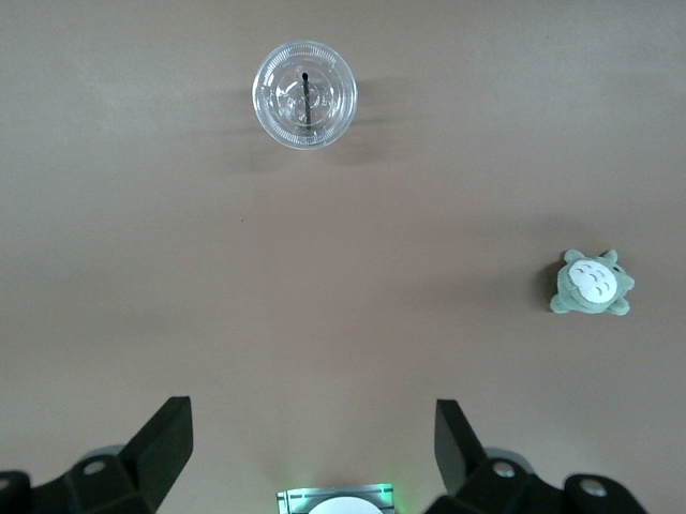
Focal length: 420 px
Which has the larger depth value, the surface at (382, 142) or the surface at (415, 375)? the surface at (415, 375)
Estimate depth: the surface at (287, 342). 62.0 centimetres
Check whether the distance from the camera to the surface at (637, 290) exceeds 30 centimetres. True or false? true
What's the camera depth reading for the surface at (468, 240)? 58.7 centimetres
